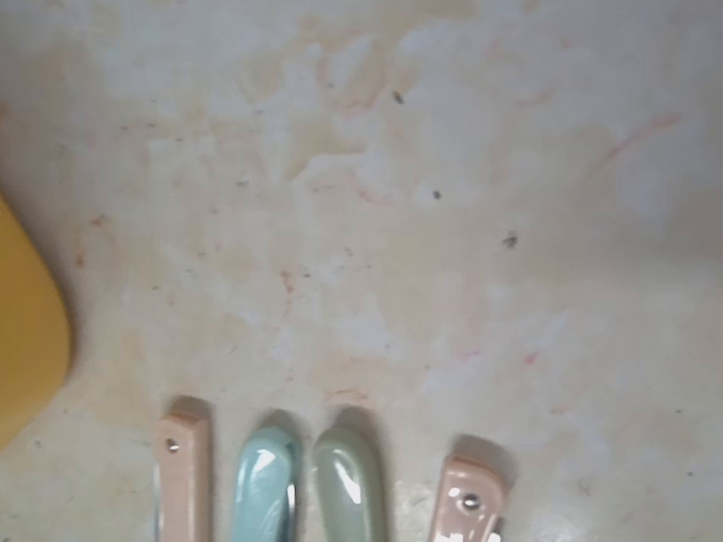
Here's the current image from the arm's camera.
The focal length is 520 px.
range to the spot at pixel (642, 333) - 0.14 m
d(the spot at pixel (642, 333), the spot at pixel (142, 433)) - 0.19 m
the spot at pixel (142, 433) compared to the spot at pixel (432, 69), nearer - the spot at pixel (432, 69)
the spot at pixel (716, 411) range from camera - 0.13 m
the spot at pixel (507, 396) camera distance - 0.16 m
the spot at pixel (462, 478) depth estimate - 0.16 m
